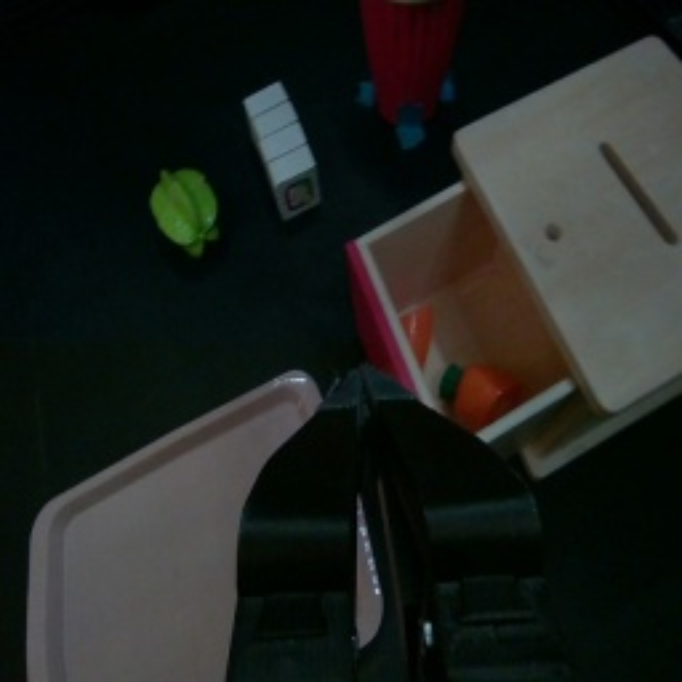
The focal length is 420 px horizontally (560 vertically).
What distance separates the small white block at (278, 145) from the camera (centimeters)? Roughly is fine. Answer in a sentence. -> The small white block at (278, 145) appears at a camera distance of 35 centimeters.
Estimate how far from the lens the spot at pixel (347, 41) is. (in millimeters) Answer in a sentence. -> Seen from the camera, the spot at pixel (347, 41) lies at a depth of 446 millimeters.
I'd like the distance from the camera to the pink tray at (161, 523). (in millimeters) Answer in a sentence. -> The distance between the lens and the pink tray at (161, 523) is 283 millimeters.
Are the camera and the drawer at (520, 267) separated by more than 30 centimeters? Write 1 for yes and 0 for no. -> 0
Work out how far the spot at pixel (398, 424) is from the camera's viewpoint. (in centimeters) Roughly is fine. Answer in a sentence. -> From where the picture was taken, the spot at pixel (398, 424) is about 10 centimeters away.
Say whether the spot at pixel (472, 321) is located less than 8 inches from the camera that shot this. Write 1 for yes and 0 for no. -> 0
